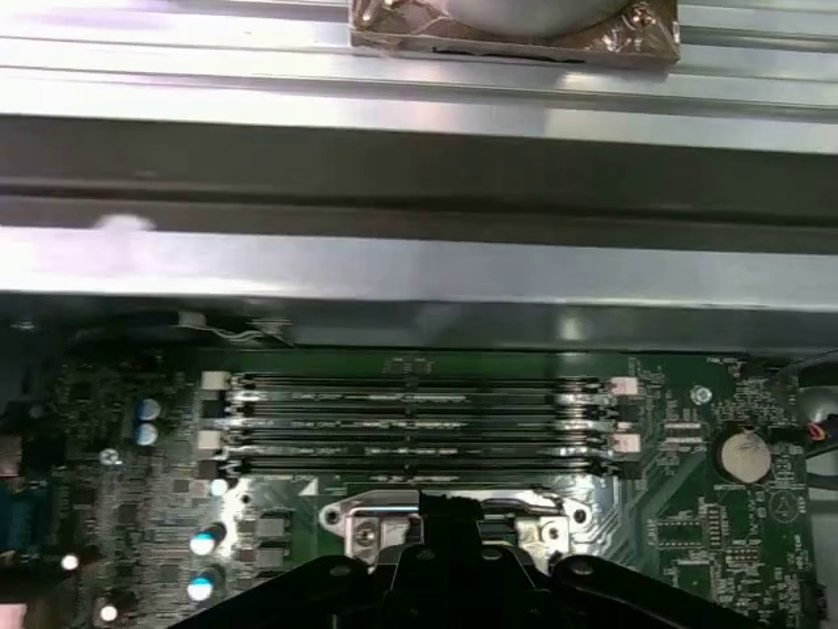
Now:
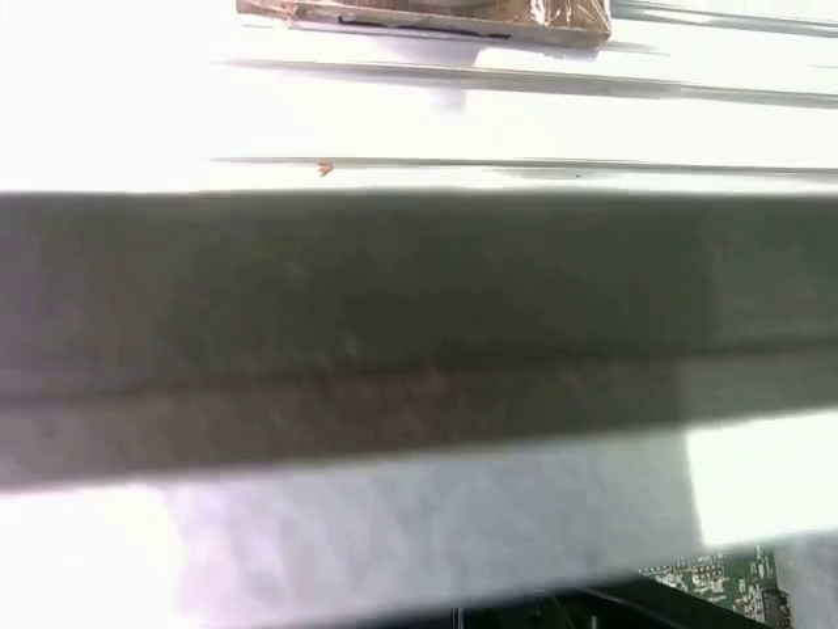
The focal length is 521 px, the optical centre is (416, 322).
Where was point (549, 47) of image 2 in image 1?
[620, 71]
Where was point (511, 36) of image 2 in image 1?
[585, 61]
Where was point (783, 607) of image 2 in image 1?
[825, 603]
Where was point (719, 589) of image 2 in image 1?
[757, 576]
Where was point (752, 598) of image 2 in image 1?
[792, 590]
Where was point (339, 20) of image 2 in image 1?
[433, 49]
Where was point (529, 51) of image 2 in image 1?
[601, 74]
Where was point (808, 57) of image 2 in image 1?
out of view
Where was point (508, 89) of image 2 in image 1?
[579, 108]
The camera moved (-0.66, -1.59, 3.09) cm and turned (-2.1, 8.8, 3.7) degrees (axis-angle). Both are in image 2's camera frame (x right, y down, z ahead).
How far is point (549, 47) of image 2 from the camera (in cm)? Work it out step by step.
Same point in image 1: (620, 71)
Lens distortion: small
Without the rotation = (620, 71) rotated by (2.1, -8.8, -3.7) degrees = (519, 49)
Parallax in x = 519 − 549 = -30 px
Pixels from centre = 519 − 416 = 103 px
Depth = (focal length × move right − pixels from centre × move ahead) / parallax = (521 × (-0.66) − 103 × 3.09) / (-30) = (-343.86 − 318.27) / (-30) = -662.13 / (-30) = 22.1 cm
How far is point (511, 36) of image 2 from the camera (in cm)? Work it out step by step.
Same point in image 1: (585, 61)
Lens distortion: small
Without the rotation = (585, 61) rotated by (2.1, -8.8, -3.7) degrees = (485, 38)
Parallax in x = 485 − 511 = -26 px
Pixels from centre = 485 − 416 = 69 px
Depth = (focal length × move right − pixels from centre × move ahead) / parallax = (521 × (-0.66) − 69 × 3.09) / (-26) = (-343.86 − 213.21) / (-26) = -557.07 / (-26) = 21.4 cm
